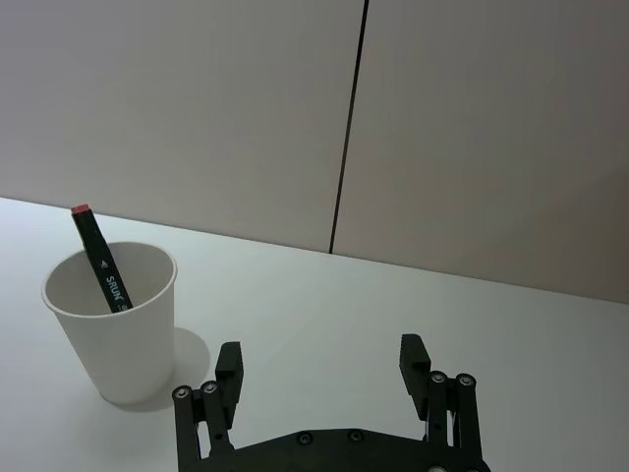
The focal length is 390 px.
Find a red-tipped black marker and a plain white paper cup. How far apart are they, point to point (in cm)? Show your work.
Red-tipped black marker: at (99, 255), depth ≈ 29.8 cm
Plain white paper cup: at (125, 348), depth ≈ 27.0 cm
Difference across the image ≈ 7.2 cm
Depth difference = 29.8 - 27.0 = 2.8 cm
Total distance = √(difference across the image² + depth difference²) = √(7.2² + 2.8²) = 7.7 cm
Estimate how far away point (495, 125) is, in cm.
41.0
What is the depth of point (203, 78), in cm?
43.2
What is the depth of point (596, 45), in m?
0.36
